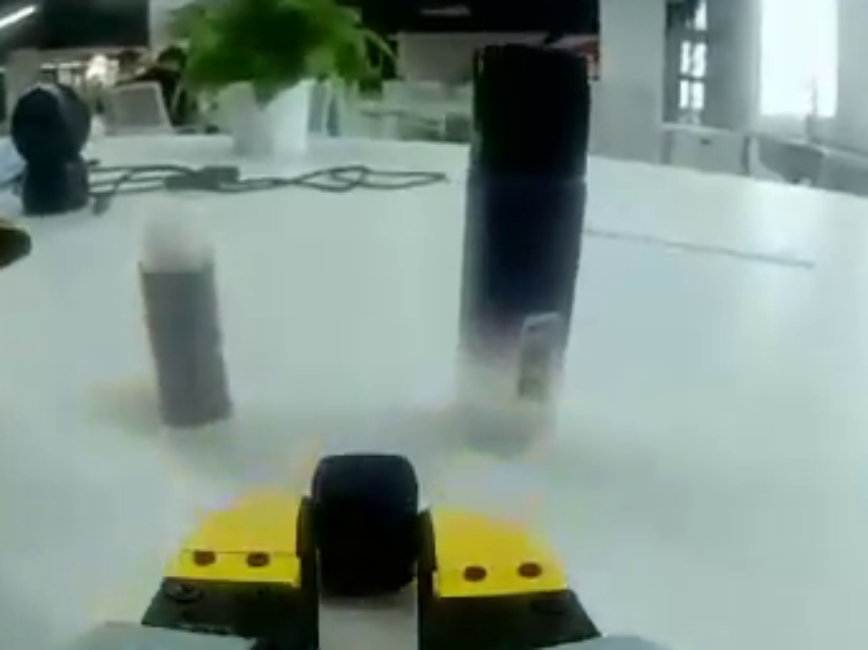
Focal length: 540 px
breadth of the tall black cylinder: 3 centimetres
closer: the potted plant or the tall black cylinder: The tall black cylinder
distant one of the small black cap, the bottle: The bottle
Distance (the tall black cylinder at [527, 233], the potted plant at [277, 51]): 72 centimetres
